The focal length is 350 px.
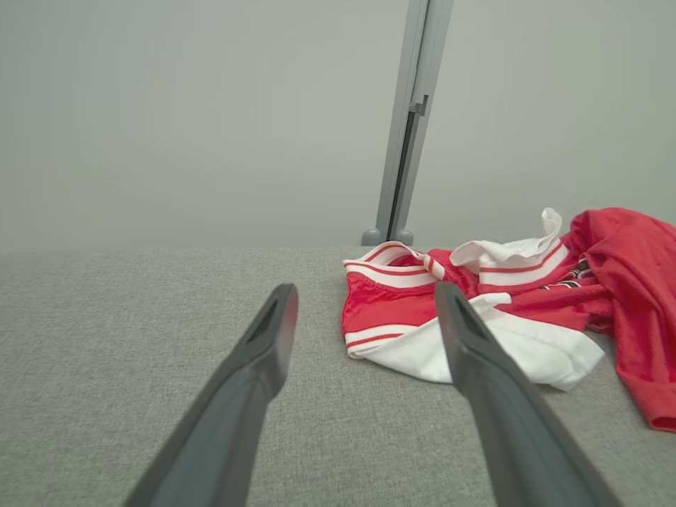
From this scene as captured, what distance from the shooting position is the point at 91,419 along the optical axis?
0.586 feet

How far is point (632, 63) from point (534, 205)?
31.5 cm

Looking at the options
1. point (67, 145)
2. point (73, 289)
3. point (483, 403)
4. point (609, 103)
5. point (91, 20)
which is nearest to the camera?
point (483, 403)

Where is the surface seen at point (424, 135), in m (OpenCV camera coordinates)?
(0.163, -0.220, 0.639)

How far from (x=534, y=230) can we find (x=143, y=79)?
2.618 feet

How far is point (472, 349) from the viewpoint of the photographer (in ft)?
0.241

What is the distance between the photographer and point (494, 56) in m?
0.581

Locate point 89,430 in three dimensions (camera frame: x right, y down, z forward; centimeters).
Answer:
(-12.0, 8.6, 17.3)

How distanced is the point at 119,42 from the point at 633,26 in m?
0.850

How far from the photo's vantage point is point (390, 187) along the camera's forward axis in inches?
26.90

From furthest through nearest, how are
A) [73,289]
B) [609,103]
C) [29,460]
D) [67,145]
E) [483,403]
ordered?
[609,103]
[67,145]
[73,289]
[29,460]
[483,403]

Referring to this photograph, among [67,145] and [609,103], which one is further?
[609,103]

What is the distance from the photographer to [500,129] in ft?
2.112

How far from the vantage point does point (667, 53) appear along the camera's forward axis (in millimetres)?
592

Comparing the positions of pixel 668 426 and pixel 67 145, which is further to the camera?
pixel 67 145

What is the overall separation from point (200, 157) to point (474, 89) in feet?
1.604

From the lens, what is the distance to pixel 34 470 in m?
0.155

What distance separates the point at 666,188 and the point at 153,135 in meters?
1.085

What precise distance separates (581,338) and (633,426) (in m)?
0.060

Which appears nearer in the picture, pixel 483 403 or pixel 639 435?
pixel 483 403

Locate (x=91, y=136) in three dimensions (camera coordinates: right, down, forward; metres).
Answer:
(-0.375, -0.179, 0.568)

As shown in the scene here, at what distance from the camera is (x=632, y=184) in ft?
2.378

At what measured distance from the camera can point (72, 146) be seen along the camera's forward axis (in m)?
0.571
